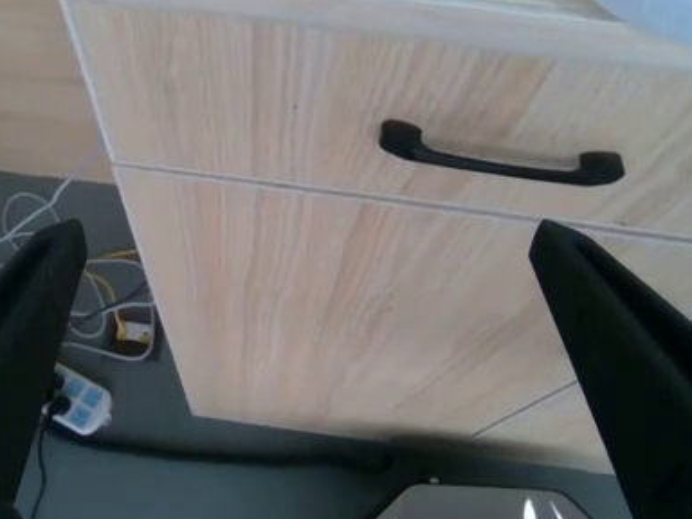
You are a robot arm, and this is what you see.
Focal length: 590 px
Estimate how far from the lens the spot at pixel 319,438 is.
a. 28.7 centimetres
b. 65.4 centimetres
c. 43.3 centimetres
d. 98.6 centimetres

d. 98.6 centimetres

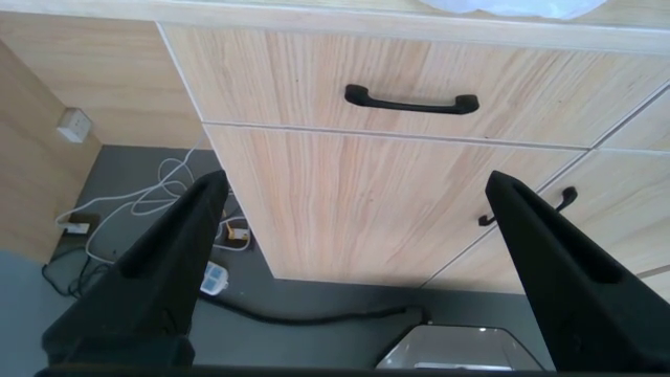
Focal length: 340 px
Estimate how far from the lens the spot at pixel 152,88 is.
a. 649.4 centimetres
b. 92.7 centimetres
c. 177.4 centimetres
d. 339.4 centimetres

b. 92.7 centimetres

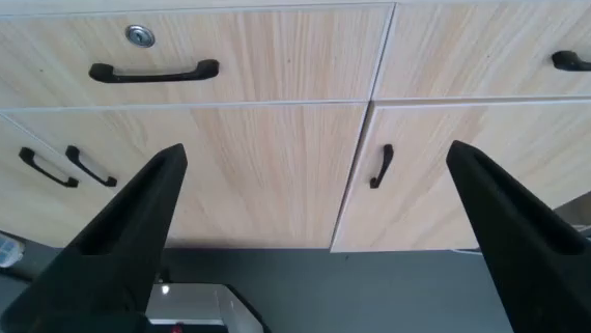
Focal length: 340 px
Estimate how far from the lens the spot at pixel 93,87 is.
a. 31.9 centimetres
b. 15.6 centimetres

a. 31.9 centimetres

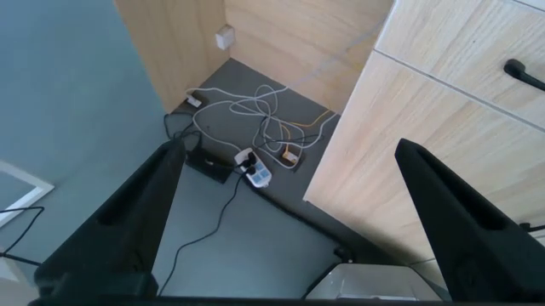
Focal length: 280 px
Estimate how far from the lens the spot at pixel 352,23 is.
a. 88.6 centimetres
b. 134.7 centimetres

a. 88.6 centimetres

